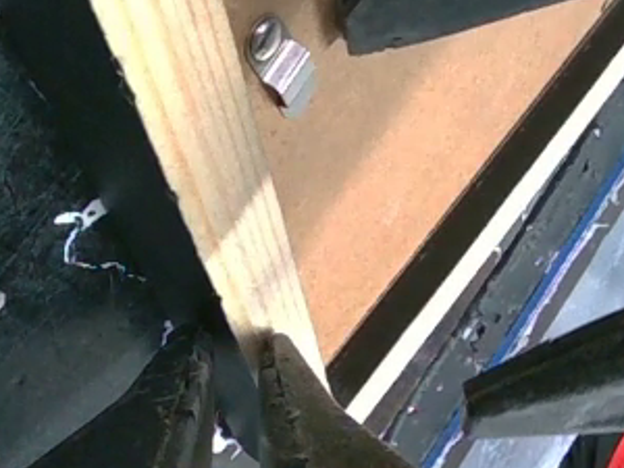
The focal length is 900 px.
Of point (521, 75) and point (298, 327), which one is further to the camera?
point (521, 75)

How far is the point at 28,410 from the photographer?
0.136m

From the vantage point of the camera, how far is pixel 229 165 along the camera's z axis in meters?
0.113

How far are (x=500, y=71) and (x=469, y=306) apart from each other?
0.141 m

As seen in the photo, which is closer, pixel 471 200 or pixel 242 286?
pixel 242 286

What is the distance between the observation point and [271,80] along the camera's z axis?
0.128 meters

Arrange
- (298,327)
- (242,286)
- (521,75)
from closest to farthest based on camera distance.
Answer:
(242,286), (298,327), (521,75)

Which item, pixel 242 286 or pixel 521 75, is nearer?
pixel 242 286

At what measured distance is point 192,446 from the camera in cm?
10.9

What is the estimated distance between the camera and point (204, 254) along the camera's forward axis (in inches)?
4.65

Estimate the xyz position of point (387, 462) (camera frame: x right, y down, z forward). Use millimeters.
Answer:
(7, 23, 90)

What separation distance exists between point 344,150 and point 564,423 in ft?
0.230

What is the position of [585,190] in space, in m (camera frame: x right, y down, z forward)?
(0.115, -0.019, 0.391)

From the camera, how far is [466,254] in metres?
0.218

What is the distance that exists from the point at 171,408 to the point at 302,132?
0.189 feet

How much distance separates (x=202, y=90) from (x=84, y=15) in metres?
0.019

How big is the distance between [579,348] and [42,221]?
0.227 feet

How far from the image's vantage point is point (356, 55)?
13.8 centimetres

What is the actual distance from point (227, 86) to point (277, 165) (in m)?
0.040

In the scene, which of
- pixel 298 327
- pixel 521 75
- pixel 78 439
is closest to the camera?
pixel 78 439

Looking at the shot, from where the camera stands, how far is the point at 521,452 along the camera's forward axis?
0.609 m

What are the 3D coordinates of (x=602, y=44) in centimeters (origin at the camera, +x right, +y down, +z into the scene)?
(7.6, -5.0, 24.5)

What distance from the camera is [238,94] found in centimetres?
10.8
